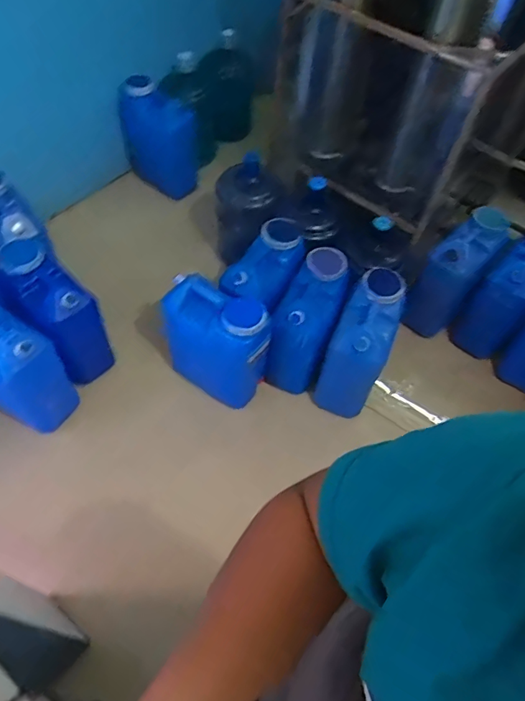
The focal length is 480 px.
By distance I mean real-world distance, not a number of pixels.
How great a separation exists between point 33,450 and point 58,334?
0.373m

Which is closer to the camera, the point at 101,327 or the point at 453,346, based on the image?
the point at 101,327

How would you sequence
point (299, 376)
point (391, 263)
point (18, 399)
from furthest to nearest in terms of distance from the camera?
point (391, 263) → point (299, 376) → point (18, 399)

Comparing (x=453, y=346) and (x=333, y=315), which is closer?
(x=333, y=315)

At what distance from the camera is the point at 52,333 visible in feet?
4.617

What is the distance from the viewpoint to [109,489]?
1466mm

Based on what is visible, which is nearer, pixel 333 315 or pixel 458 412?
pixel 333 315

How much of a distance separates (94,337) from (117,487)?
1.531 feet

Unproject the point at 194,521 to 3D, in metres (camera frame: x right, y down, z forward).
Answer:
(-0.207, 0.520, 1.453)

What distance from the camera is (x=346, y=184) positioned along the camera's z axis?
164.6 centimetres

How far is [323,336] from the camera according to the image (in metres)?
1.486

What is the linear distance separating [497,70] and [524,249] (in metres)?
0.560

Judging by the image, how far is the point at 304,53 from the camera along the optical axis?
5.685 ft

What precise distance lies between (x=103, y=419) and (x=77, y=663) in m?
0.641

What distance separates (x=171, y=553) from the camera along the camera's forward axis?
144.5cm

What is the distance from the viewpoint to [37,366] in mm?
1396

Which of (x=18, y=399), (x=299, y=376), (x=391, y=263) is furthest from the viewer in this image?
(x=391, y=263)

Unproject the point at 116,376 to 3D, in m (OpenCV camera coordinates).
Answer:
(-0.466, 0.082, 1.525)

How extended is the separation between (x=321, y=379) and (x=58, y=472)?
2.901 ft

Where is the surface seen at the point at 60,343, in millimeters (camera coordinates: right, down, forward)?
(-602, -19, 1424)

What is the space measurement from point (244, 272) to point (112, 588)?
1.017m

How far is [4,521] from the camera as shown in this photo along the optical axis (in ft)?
4.622

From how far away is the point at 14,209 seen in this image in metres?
1.529
